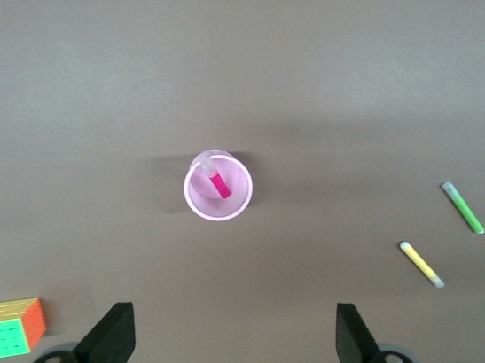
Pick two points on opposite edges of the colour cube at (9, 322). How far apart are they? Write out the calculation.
Real size ≈ 8.5 cm
Edges: (6, 301), (15, 355)
Apparent size = √((15 − 6)² + (355 − 301)²) = 55 px
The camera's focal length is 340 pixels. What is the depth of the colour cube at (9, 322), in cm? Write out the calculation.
Depth = focal length × real size ÷ apparent size = 340 × 8.5 ÷ 55 = 52.5 cm
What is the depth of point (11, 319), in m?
0.50
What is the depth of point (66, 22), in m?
0.47
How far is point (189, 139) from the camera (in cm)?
53.2
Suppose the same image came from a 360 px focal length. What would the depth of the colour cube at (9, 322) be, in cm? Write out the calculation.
Depth = focal length × real size ÷ apparent size = 360 × 8.5 ÷ 55 = 55.6 cm
